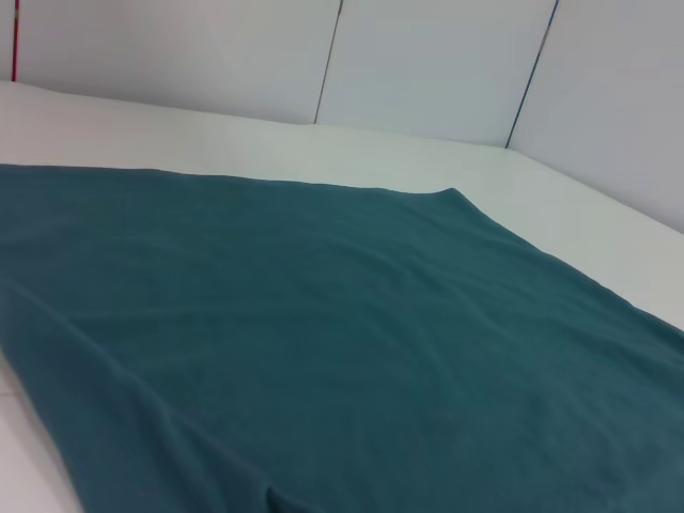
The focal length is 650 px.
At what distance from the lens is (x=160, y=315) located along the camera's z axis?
375 mm

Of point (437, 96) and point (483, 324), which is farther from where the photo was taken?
point (437, 96)

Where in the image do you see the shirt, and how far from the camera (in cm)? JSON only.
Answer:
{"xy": [322, 354], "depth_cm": 38.0}

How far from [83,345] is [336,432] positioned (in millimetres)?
133

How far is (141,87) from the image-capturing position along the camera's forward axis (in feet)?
2.698

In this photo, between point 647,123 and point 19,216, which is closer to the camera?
point 19,216

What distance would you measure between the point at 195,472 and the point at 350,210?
382mm

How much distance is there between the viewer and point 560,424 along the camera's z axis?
369 mm

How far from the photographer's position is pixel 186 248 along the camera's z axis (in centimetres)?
46.3

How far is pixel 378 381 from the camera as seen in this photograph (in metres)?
0.368

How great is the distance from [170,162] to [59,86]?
0.253 m

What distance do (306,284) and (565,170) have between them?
2.366ft

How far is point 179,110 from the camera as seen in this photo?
82.7cm

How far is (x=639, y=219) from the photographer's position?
88.6 centimetres

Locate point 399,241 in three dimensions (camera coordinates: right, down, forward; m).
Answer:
(0.057, -0.018, 0.576)

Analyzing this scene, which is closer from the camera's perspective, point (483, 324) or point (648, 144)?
point (483, 324)

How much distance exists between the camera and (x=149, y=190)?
0.541 meters

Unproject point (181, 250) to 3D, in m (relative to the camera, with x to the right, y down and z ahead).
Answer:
(-0.108, -0.007, 0.458)
